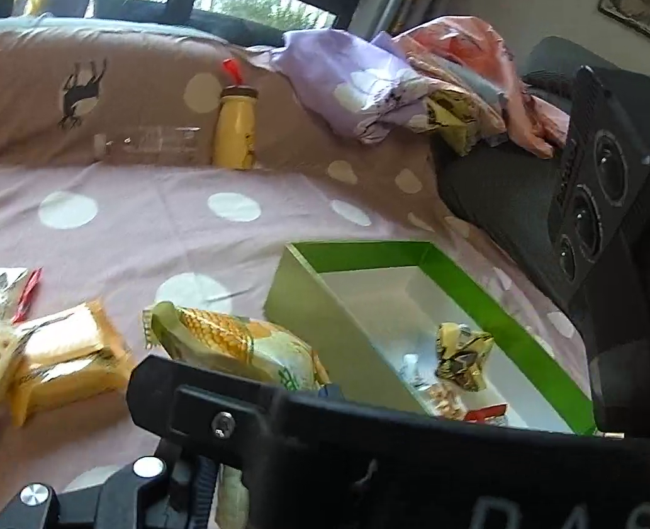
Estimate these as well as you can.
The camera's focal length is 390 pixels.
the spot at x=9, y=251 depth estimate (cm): 26.5
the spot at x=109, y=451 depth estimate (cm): 18.2
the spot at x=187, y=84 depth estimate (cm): 54.9
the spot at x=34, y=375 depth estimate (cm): 17.0
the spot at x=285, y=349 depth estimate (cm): 11.4
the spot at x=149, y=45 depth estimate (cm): 50.1
